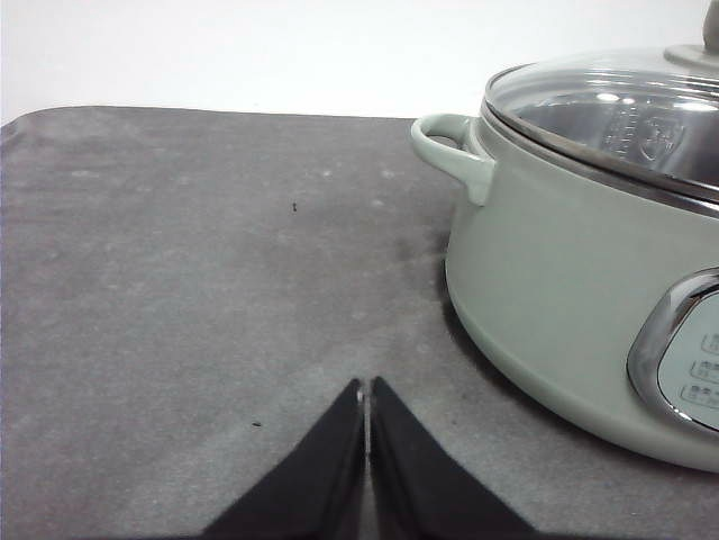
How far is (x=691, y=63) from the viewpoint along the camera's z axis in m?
0.243

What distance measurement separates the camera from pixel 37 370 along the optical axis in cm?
28.1

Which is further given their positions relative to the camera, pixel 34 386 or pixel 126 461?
pixel 34 386

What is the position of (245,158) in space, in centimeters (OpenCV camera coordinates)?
(-14.2, -12.2, 56.3)

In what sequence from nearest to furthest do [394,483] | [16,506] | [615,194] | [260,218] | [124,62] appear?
[394,483] → [615,194] → [16,506] → [260,218] → [124,62]

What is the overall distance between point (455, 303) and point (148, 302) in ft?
0.656

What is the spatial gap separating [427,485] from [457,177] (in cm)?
20.7

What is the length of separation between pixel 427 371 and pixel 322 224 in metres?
0.192

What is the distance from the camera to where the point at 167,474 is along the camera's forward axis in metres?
0.232

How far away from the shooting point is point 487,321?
0.271m

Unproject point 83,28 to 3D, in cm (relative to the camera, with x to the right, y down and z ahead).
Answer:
(-35.8, -29.6, 63.1)

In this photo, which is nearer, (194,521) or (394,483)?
(394,483)

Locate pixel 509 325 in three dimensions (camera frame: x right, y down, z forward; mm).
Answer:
(68, 28, 255)

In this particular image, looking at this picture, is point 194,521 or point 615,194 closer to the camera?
point 615,194

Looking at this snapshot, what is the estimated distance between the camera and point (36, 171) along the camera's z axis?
1.639 ft

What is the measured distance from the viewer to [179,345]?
30.4 cm

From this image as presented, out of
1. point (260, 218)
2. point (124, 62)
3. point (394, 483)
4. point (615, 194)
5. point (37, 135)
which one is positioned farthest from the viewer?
point (124, 62)

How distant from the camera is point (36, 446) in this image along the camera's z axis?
0.241m

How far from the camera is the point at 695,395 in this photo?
19.6 cm

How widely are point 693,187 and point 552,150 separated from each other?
5.6 cm

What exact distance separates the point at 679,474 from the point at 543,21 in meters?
0.611

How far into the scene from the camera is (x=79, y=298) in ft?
1.102

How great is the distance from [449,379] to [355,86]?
0.519m
